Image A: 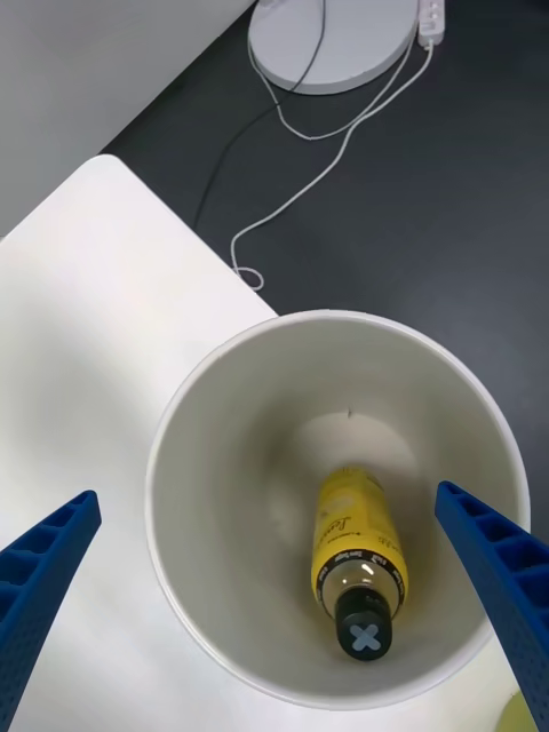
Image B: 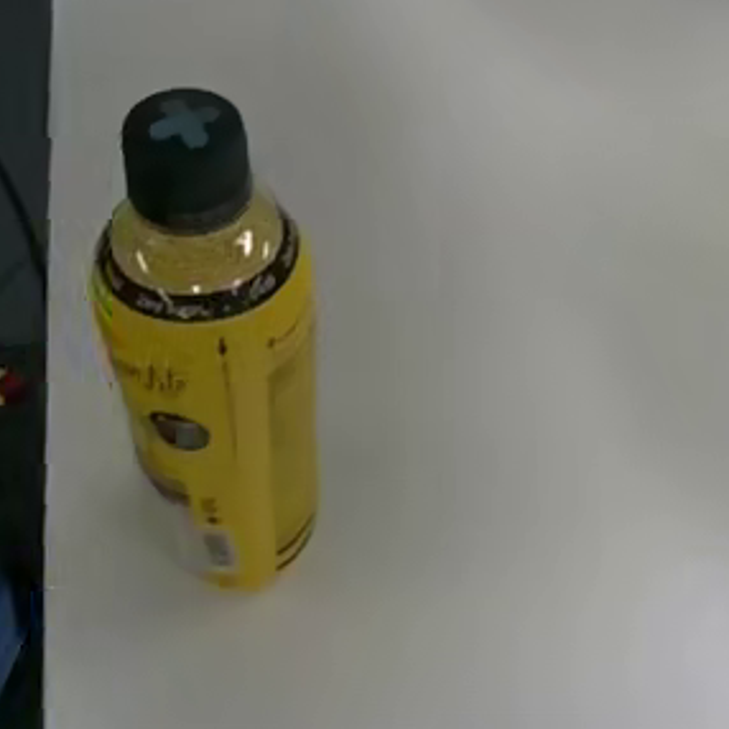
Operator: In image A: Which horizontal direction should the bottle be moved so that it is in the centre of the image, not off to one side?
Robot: left
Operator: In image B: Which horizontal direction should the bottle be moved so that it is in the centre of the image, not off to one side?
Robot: right
